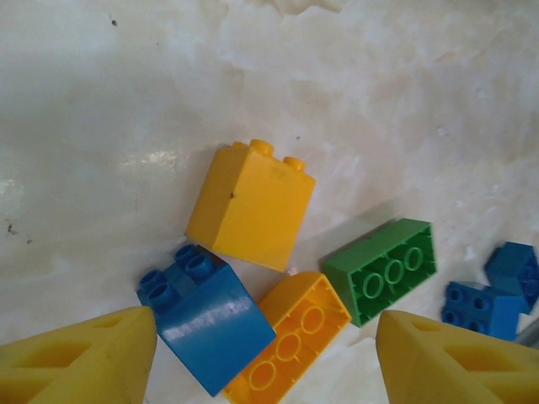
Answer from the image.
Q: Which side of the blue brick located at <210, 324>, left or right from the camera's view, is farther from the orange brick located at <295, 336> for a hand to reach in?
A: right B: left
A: B
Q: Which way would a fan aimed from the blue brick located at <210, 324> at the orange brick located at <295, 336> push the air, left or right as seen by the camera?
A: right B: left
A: A
